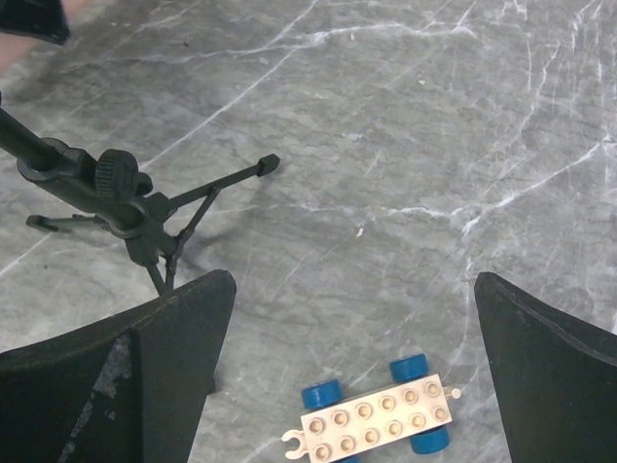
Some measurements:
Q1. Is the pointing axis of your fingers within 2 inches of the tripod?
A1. no

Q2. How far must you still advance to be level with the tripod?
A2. 1.4 inches

